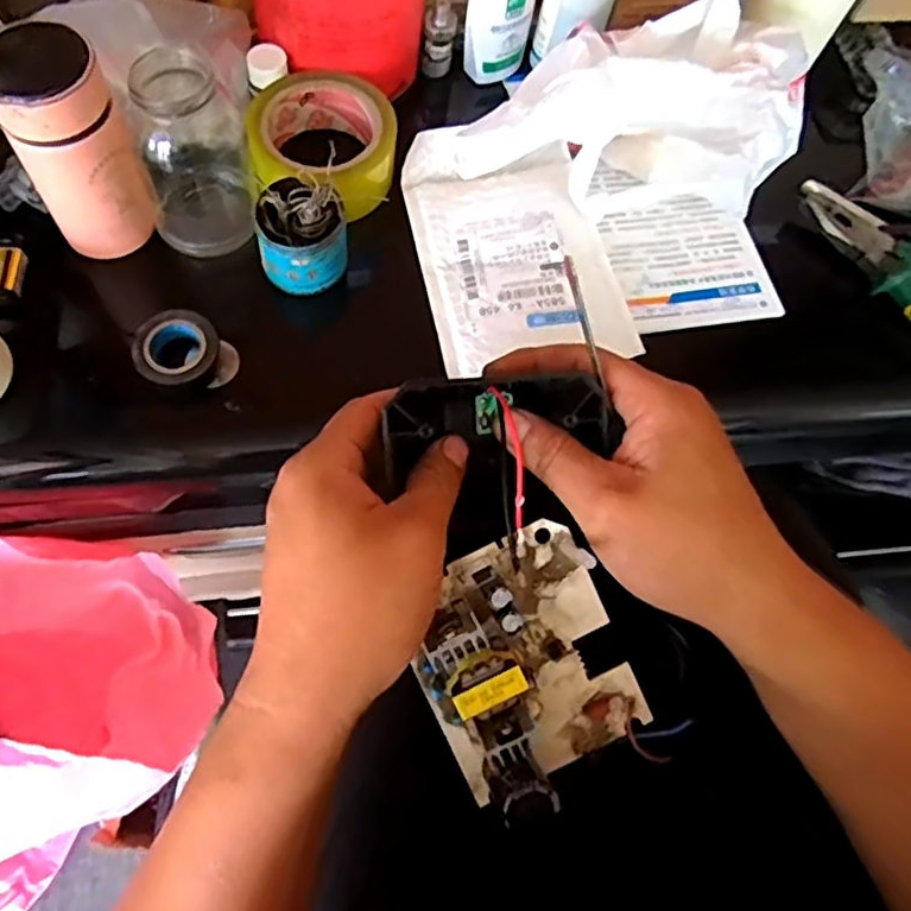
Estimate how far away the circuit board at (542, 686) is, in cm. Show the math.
Endpoints: (445, 576), (558, 809)
True size ≈ 10.4 cm
Size in pixels = √((558 - 445)² + (809 - 576)²) = 259 px
Focal length ≈ 720 px
Distance = focal length × true size / size in pixels = 720 × 10.4 / 259 = 28.9 cm
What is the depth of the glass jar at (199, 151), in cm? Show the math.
Endpoints: (168, 45), (220, 257)
True size ≈ 13.7 cm
Size in pixels = √((220 - 168)² + (257 - 45)²) = 218 px
Distance = focal length × true size / size in pixels = 720 × 13.7 / 218 = 45.2 cm
